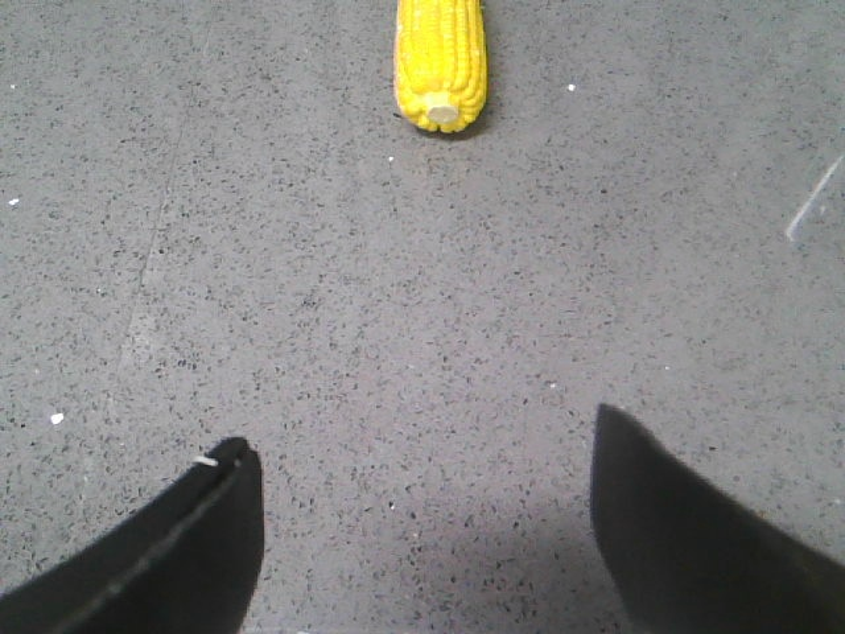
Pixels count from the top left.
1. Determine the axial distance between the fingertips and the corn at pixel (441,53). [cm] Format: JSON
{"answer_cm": 27.3}
